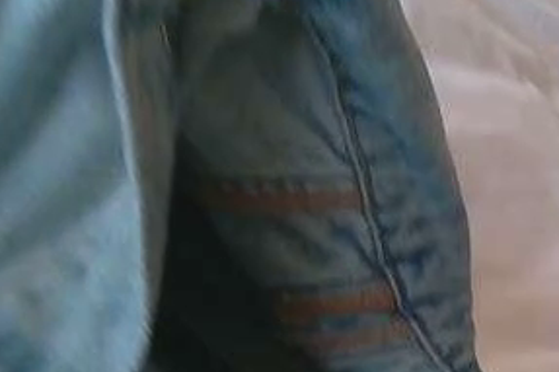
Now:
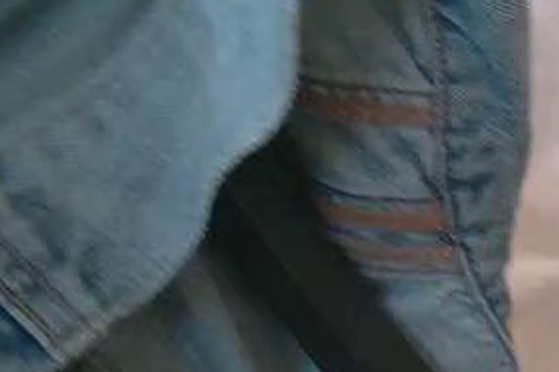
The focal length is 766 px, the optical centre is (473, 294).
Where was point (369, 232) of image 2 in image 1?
[322, 322]
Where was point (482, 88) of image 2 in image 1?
[400, 165]
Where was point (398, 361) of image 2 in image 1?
out of view
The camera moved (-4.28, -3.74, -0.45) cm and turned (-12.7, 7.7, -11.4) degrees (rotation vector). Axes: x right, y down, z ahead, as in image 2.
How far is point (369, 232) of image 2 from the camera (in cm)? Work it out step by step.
In image 1: (322, 322)
Lens distortion: small
With the camera's turn undone = (322, 322) rotated by (12.7, -7.7, 11.4) degrees = (222, 106)
Shift in x = 222 - 369 = -147 px
Pixels from centre = 222 - 473 = -251 px
Depth = (focal length × move right - pixels from centre × move ahead) / shift = (766 × (-4.28) - (-251) × (-0.45)) / (-147) = (-3278.48 - 112.95) / (-147) = -3391.43 / (-147) = 23.1 cm
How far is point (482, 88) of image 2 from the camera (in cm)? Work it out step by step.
In image 1: (400, 165)
Lens distortion: small
With the camera's turn undone = (400, 165) rotated by (12.7, -7.7, 11.4) degrees = (333, -48)
Shift in x = 333 - 482 = -149 px
Pixels from centre = 333 - 473 = -140 px
Depth = (focal length × move right - pixels from centre × move ahead) / shift = (766 × (-4.28) - (-140) × (-0.45)) / (-149) = (-3278.48 - 63) / (-149) = -3341.48 / (-149) = 22.4 cm
